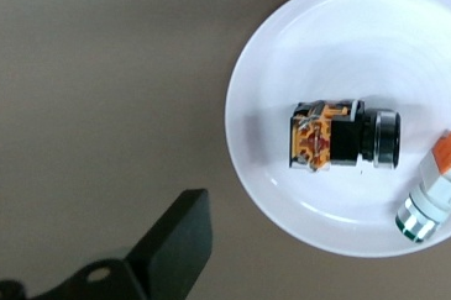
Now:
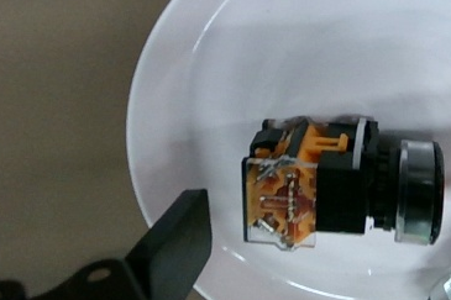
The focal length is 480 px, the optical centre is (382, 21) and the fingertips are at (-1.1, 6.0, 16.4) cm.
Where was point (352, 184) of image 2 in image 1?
[350, 130]
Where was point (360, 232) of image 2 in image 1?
[354, 162]
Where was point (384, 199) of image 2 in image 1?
[368, 139]
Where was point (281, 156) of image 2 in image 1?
[311, 115]
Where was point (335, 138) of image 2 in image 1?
[340, 109]
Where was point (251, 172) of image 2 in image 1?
[295, 124]
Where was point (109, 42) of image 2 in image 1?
[213, 61]
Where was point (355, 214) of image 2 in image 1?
[352, 148]
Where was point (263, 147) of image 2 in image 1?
[300, 113]
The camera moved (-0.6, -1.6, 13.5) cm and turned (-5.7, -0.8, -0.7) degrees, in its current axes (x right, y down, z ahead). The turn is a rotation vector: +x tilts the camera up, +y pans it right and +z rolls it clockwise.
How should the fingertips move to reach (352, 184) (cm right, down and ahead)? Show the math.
Same point in image 1: (350, 130)
Lens distortion: small
Without the rotation = (350, 130) rotated by (5.7, 0.8, 0.7) degrees = (356, 80)
Shift in y = 80 - 184 = -104 px
Pixels from centre = 80 - 21 = 59 px
Depth = (focal length * move down - pixels from centre * move ahead) / shift = (480 * (-1.6) - 59 * 13.5) / (-104) = (-768 - 796.5) / (-104) = -1564.5 / (-104) = 15.0 cm
Right of the camera = (x - centre x) * depth / focal length = (352 - 382) * 15.0 / 480 = -0.9 cm
Down from the camera = (y - centre y) * depth / focal length = (184 - 21) * 15.0 / 480 = 5.1 cm
Offset = (right, down, depth) - fingertips = (-0.9, 5.1, 15.0) - (-1.1, 6.0, 16.4) = (0.2, -0.9, -1.4) cm
Between the fingers? maybe
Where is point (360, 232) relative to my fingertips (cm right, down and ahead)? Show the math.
Same point in image 1: (354, 162)
Lens distortion: small
Without the rotation = (354, 162) rotated by (5.7, 0.8, 0.7) degrees = (360, 111)
Shift in y = 111 - 232 = -121 px
Pixels from centre = 111 - 21 = 90 px
Depth = (focal length * move down - pixels from centre * move ahead) / shift = (480 * (-1.6) - 90 * 13.5) / (-121) = (-768 - 1215) / (-121) = -1983 / (-121) = 16.4 cm
Right of the camera = (x - centre x) * depth / focal length = (360 - 382) * 16.4 / 480 = -0.8 cm
Down from the camera = (y - centre y) * depth / focal length = (232 - 21) * 16.4 / 480 = 7.2 cm
Offset = (right, down, depth) - fingertips = (-0.8, 7.2, 16.4) - (-1.1, 6.0, 16.4) = (0.3, 1.2, 0.0) cm
Between the fingers? maybe
